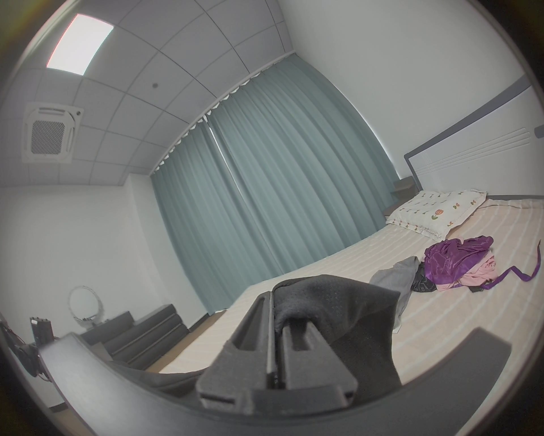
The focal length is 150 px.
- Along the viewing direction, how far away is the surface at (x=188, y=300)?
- Roughly 2.01 meters.
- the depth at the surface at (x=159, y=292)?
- Roughly 1.83 meters.
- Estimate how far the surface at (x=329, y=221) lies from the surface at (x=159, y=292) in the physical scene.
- Roughly 2.67 meters.
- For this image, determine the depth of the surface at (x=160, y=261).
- Roughly 1.94 meters.
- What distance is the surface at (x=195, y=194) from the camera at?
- Roughly 2.00 meters.
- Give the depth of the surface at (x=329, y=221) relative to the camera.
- Roughly 1.49 meters.
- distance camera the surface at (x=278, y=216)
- Roughly 1.65 meters.
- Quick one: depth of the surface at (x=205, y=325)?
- Roughly 1.88 meters.
